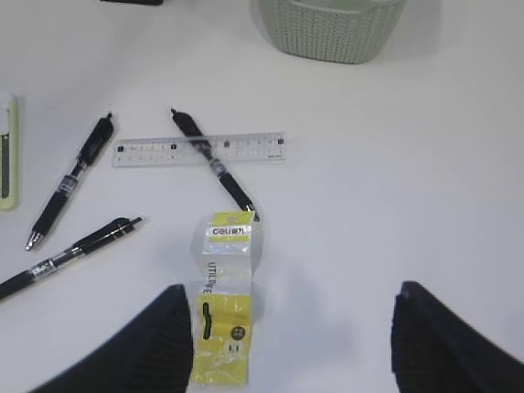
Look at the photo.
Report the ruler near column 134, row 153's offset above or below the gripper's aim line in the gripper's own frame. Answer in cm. down: 5.9 cm
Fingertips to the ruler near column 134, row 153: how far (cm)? 34.1 cm
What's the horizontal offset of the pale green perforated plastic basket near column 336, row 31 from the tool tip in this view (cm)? right: 5.2 cm
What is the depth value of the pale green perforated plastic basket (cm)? 43.3 cm
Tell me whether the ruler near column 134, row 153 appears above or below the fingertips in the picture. above
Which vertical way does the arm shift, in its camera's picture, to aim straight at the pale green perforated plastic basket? up
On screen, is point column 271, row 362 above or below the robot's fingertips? below
